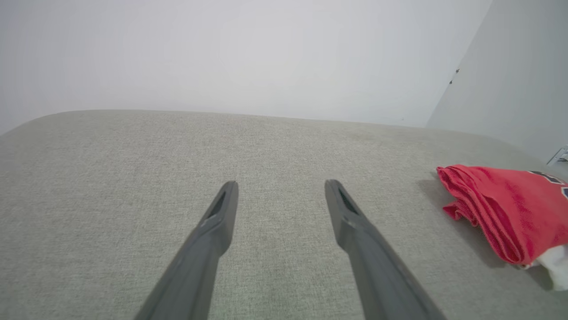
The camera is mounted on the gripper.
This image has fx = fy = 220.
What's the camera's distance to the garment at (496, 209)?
22.2cm

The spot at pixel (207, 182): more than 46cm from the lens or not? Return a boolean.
false

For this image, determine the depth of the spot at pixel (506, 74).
58.6cm

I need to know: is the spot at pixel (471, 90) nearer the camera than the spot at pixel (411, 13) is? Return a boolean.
false

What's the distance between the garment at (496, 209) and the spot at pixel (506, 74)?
60.3cm

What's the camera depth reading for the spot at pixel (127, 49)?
46.9cm

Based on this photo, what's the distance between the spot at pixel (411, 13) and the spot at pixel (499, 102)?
36.0cm

